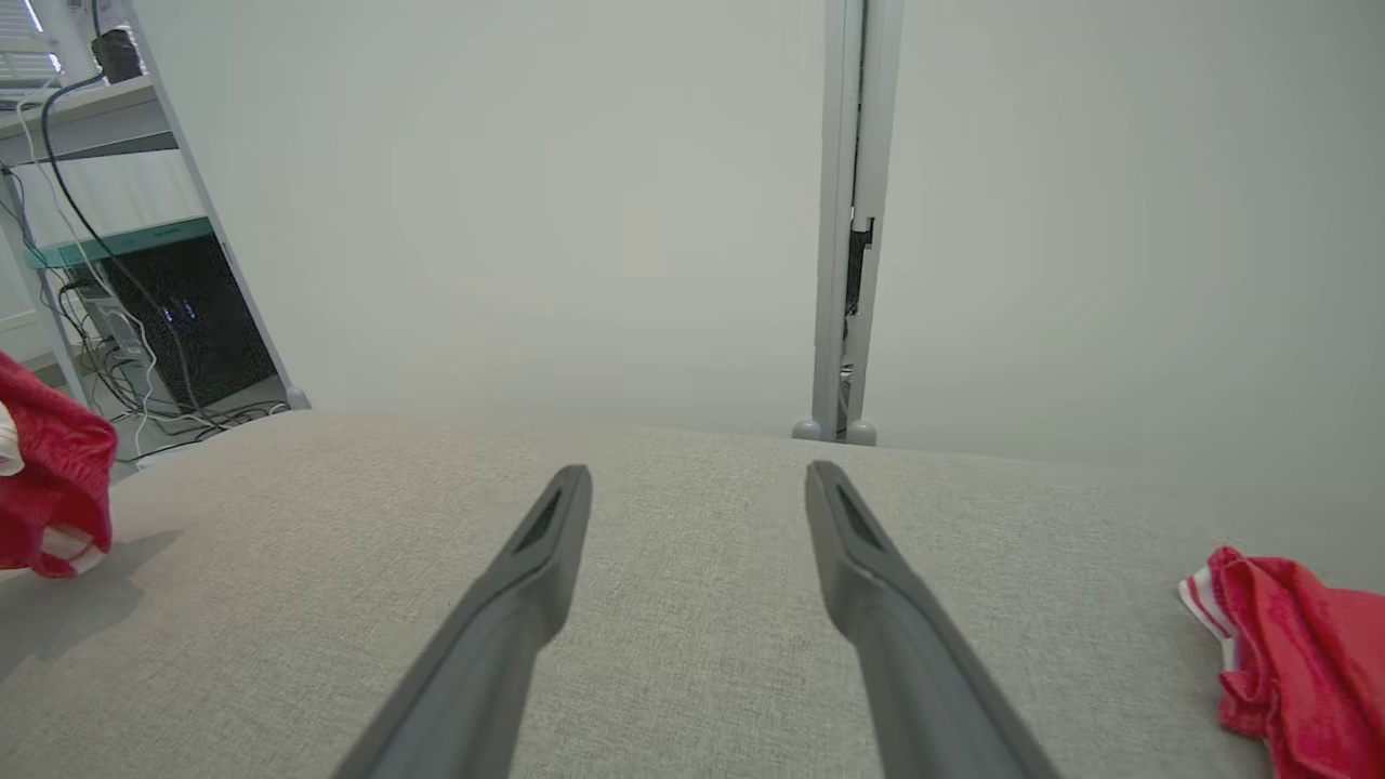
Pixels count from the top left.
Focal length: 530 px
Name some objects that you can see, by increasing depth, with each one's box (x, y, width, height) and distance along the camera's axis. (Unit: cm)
black cable: [101, 346, 44, 67], 150.2 cm
black computer case: [96, 235, 179, 176], 153.4 cm

